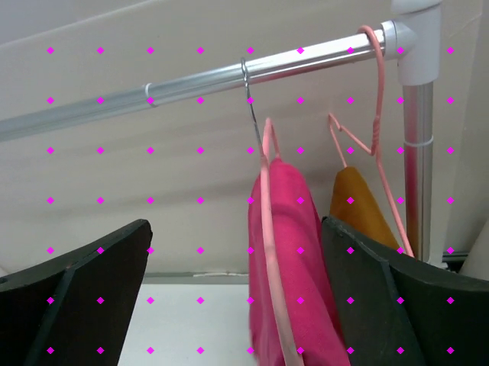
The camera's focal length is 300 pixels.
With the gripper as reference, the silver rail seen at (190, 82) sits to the left.
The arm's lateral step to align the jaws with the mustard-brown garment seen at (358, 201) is 14.3 centimeters to the right.
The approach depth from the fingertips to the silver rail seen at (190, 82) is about 13.9 centimeters.
